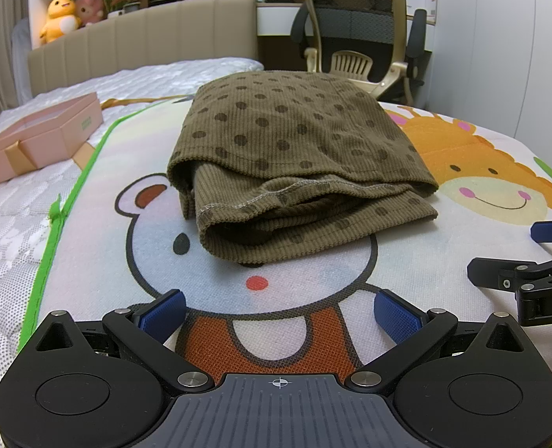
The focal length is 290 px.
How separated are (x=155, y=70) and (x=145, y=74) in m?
0.060

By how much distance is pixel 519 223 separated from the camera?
21.0 cm

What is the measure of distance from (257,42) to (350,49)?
1.496ft

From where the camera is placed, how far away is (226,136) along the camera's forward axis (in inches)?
7.51

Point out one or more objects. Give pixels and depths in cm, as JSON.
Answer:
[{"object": "folded olive dotted garment", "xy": [290, 168], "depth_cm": 20.1}]

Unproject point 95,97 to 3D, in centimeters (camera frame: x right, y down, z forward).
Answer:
(-32.5, -22.6, 41.3)

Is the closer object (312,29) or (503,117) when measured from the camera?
(503,117)

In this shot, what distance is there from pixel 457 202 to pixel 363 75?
41.77 inches

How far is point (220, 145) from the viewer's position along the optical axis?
0.599 feet

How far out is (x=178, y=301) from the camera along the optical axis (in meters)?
0.130

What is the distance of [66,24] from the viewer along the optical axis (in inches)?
47.76

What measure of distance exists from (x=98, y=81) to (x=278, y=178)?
1.400 metres

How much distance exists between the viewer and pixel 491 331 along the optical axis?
66mm

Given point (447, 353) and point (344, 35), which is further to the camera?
point (344, 35)

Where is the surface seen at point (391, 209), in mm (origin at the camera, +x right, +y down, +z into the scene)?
(85, -11, 203)

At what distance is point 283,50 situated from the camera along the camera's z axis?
1368 millimetres

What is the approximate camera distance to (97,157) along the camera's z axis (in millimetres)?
305

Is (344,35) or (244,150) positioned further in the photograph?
(344,35)
